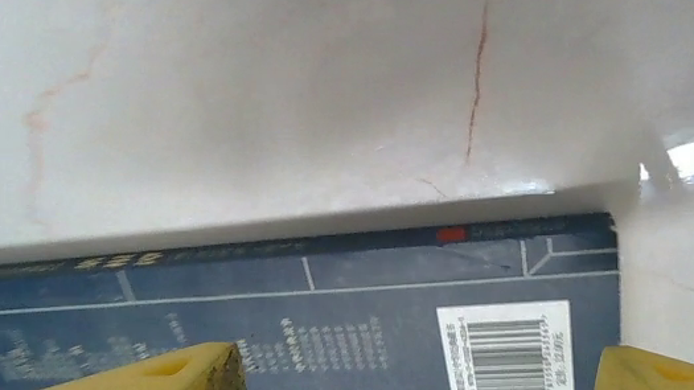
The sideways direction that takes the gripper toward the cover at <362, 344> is left.
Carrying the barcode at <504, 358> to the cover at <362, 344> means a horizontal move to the left in the frame.
